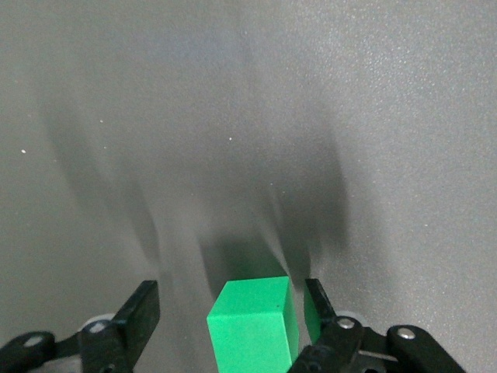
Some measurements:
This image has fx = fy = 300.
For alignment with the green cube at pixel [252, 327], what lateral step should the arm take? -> right: 0.4 in
